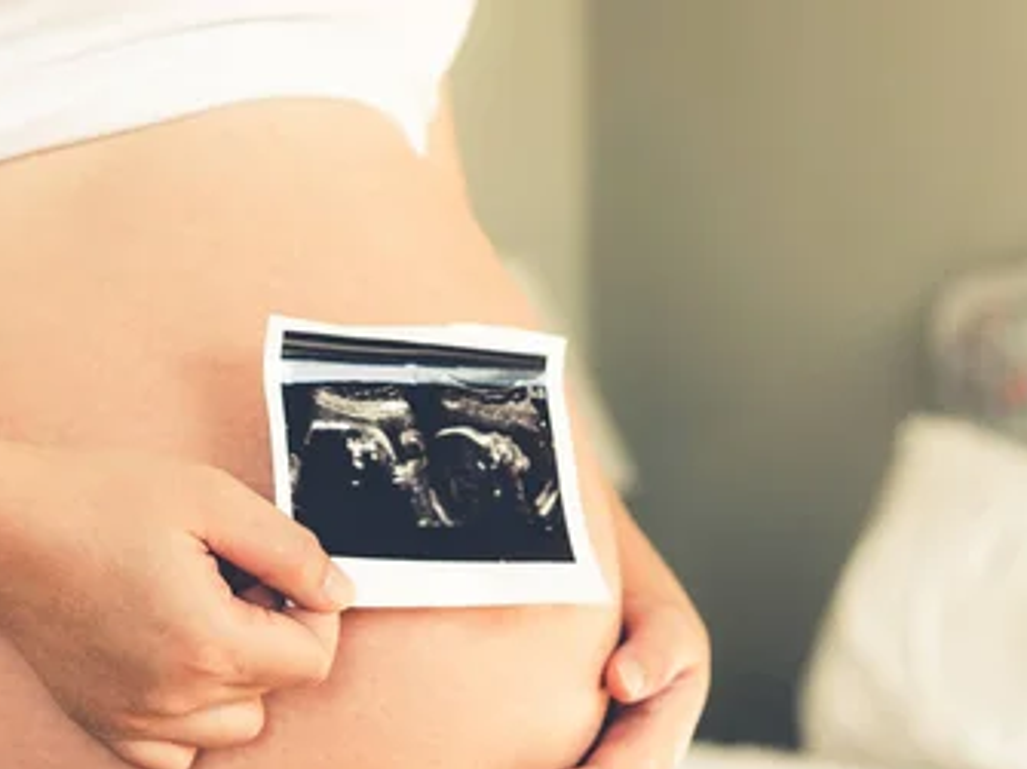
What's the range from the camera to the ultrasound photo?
About 0.877 m.
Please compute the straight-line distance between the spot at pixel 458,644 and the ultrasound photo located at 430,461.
They're about 0.068 m apart.
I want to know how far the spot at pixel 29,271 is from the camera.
Maybe 0.878 m.
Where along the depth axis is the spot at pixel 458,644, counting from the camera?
About 0.897 m.
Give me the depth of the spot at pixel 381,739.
0.882 m from the camera.
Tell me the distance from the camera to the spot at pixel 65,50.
Somewhere near 0.894 m.
